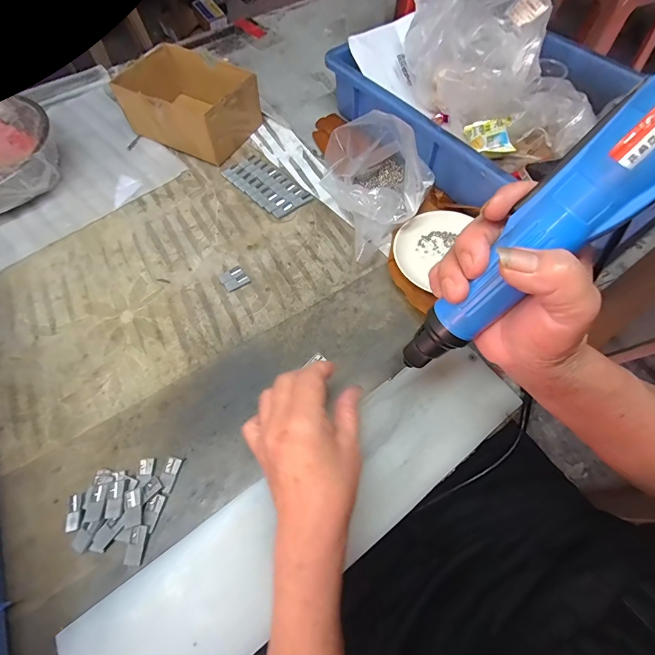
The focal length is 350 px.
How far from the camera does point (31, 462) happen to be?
0.324 metres

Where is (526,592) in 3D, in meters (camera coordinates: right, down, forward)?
(0.141, 0.187, 0.249)

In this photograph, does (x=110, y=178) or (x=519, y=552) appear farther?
(x=110, y=178)

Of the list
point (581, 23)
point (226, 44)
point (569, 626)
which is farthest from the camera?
point (581, 23)

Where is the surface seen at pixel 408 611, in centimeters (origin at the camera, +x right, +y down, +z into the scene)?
(7.1, 24.8, 30.6)

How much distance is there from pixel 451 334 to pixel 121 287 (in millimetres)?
378

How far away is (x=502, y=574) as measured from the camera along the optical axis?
0.288m

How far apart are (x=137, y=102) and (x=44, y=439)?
43.1 centimetres

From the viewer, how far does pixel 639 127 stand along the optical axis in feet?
0.466

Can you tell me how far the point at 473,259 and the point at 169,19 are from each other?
9.073ft

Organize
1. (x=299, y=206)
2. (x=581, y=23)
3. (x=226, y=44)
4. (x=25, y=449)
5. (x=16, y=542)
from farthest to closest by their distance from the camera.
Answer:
(x=581, y=23)
(x=226, y=44)
(x=299, y=206)
(x=25, y=449)
(x=16, y=542)

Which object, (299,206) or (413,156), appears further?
(299,206)

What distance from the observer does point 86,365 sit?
369 millimetres

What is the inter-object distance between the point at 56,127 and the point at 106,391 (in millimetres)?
455

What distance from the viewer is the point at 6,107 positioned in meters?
0.466

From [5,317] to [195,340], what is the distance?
0.740 feet

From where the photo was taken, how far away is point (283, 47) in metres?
0.649

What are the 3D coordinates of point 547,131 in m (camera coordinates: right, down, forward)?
(0.277, -0.247, 0.442)

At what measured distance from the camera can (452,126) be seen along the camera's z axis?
50.5cm

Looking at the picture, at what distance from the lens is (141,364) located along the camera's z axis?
14.50 inches

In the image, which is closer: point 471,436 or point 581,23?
point 471,436

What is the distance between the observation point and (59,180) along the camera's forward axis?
486 millimetres

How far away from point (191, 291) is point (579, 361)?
372 mm
